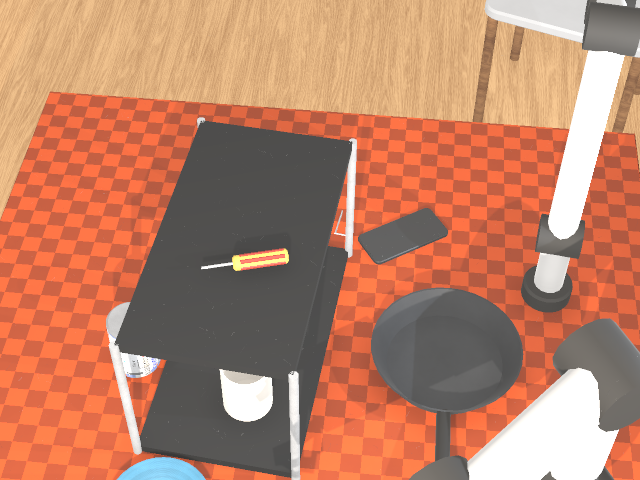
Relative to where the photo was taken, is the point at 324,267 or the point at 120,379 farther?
the point at 324,267

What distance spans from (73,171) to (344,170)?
0.62 metres

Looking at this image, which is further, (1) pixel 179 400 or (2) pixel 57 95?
(2) pixel 57 95

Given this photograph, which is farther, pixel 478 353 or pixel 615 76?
pixel 478 353

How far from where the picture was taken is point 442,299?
6.048 ft

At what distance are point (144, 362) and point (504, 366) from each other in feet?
1.87

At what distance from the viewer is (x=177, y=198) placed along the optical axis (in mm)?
1656

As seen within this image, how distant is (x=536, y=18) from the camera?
9.263 ft

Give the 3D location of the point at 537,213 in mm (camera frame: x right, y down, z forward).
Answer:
(392, -48, 2010)

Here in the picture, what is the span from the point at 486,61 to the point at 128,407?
1718 mm

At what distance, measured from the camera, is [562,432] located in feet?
4.08

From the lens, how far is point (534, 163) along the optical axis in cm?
209.3

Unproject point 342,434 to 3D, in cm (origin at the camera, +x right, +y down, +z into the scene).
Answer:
(3.4, 29.8, 170.8)

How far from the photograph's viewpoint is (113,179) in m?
2.06

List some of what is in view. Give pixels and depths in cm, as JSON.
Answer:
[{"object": "phone", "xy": [402, 236], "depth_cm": 196.1}, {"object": "screwdriver", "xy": [256, 260], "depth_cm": 155.1}]

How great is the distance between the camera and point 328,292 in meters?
1.87

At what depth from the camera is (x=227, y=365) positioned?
1.46 meters

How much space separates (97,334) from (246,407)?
313 millimetres
